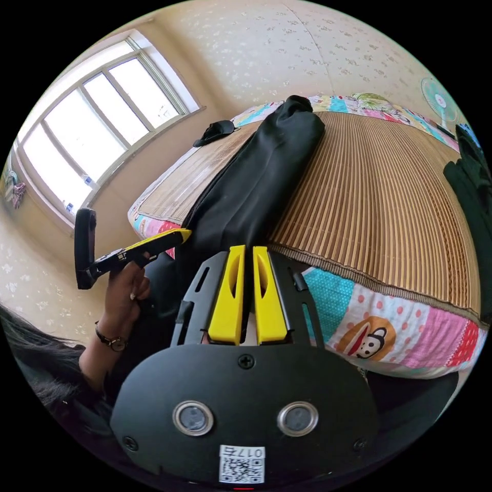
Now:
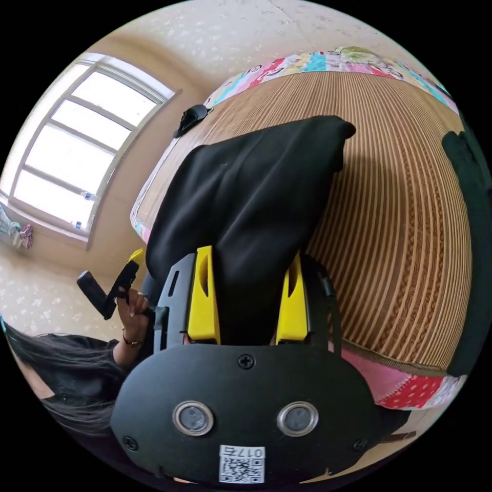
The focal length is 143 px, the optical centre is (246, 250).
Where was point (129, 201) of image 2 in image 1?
[128, 199]
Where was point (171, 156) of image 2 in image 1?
[191, 159]
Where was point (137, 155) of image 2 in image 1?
[148, 155]
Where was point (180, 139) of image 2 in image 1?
[201, 148]
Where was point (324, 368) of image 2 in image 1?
on the gripper
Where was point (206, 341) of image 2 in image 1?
on the gripper
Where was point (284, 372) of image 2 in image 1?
on the gripper
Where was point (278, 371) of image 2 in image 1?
on the gripper
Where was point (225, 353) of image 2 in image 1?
on the gripper
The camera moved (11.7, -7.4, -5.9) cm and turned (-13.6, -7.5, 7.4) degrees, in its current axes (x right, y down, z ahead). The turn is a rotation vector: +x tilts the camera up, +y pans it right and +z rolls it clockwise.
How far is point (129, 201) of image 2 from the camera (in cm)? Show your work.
In image 1: (128, 199)
Lens distortion: too large to triangulate
Depth by eye ≈ 96.4 cm
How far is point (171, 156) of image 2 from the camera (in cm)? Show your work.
In image 1: (191, 159)
Lens distortion: too large to triangulate
Depth by eye ≈ 59.0 cm
